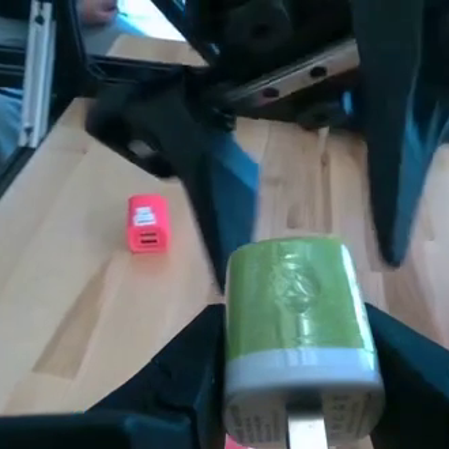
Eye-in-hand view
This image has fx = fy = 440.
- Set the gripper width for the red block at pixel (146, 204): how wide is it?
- Approx. 0.034 m
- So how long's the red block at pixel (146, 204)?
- Approx. 0.050 m
